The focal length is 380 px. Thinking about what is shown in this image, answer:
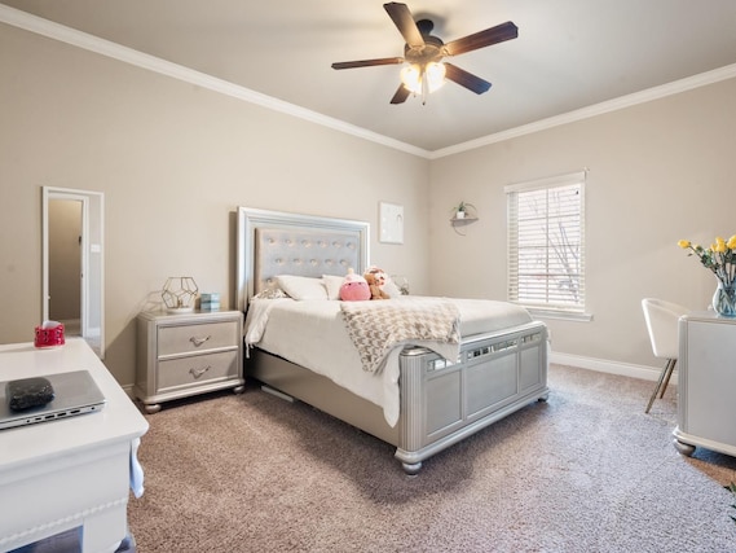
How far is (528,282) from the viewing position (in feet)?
14.5

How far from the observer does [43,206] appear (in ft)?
9.06

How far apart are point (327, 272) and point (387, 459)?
7.55ft

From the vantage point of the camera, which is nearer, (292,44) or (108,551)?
(108,551)

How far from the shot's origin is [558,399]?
3.03m

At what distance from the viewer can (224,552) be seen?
4.77 ft

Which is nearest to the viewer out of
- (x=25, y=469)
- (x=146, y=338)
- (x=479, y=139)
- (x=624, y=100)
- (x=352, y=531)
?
(x=25, y=469)

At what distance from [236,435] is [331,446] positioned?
0.65 m

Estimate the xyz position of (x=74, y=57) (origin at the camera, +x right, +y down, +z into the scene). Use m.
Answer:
(-2.17, -1.62, 2.87)

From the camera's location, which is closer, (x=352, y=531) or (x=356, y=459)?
(x=352, y=531)

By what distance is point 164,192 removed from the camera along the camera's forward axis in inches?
129

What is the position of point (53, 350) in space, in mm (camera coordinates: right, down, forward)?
(-1123, 265, 1393)

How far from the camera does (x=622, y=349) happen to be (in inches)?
144

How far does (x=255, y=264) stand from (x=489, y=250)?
9.39ft

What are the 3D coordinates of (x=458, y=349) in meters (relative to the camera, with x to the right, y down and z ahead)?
(0.50, 0.40, 2.03)

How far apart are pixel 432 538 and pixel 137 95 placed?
369 centimetres

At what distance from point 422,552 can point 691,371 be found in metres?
1.85

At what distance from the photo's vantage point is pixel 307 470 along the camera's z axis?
201 cm

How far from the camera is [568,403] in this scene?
9.63ft

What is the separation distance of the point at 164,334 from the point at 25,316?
2.98 ft

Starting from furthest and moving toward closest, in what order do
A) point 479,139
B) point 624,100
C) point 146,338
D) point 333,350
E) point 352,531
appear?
point 479,139 → point 624,100 → point 146,338 → point 333,350 → point 352,531

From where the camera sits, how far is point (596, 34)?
264 centimetres

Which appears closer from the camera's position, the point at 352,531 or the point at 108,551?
the point at 108,551
